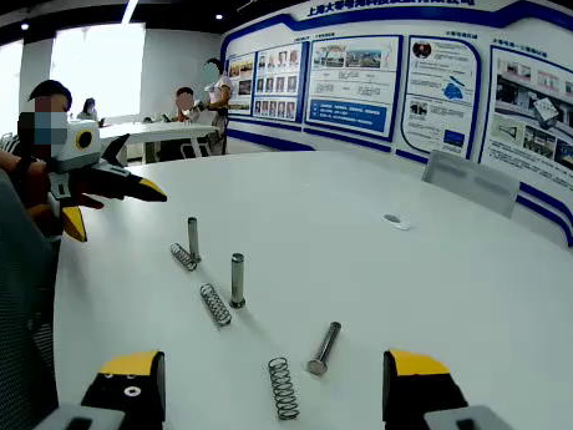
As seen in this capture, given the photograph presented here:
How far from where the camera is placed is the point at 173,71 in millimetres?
3779

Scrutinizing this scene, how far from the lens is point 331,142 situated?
2752mm

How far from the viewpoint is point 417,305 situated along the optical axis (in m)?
0.28

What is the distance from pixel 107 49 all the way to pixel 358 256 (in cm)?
473.9

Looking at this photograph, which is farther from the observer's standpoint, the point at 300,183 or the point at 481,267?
the point at 300,183

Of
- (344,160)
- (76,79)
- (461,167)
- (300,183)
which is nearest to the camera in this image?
(300,183)

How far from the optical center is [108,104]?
327.2cm

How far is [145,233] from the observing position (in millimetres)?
368

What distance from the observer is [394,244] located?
0.43 m

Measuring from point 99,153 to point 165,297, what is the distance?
21.1cm

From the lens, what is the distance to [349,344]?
0.729 feet

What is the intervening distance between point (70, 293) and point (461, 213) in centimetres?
90.1

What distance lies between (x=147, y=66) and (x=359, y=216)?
4.56 meters

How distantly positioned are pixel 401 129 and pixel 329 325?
2258mm

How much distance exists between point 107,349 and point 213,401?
0.358ft

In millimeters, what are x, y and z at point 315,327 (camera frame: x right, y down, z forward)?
(30, 110, 241)

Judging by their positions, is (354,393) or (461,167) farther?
(461,167)

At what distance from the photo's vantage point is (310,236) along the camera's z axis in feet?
1.38

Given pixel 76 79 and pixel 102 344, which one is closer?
pixel 102 344

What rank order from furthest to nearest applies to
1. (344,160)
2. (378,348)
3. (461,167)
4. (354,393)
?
1. (344,160)
2. (461,167)
3. (378,348)
4. (354,393)

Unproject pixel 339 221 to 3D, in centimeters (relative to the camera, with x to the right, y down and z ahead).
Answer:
(10.1, 1.1, 49.4)

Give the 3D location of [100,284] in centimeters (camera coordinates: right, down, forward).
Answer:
(-21.9, 8.0, 24.6)

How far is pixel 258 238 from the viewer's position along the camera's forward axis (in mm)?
396
